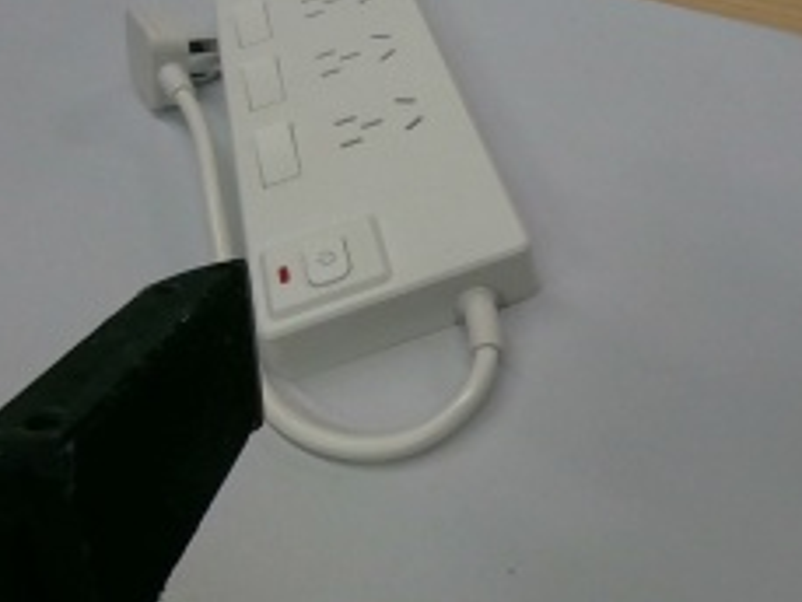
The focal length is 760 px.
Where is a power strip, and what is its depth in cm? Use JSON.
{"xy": [383, 229], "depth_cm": 24.2}
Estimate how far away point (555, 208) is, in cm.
27.2
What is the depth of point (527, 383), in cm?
22.8
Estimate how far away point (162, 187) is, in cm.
30.6
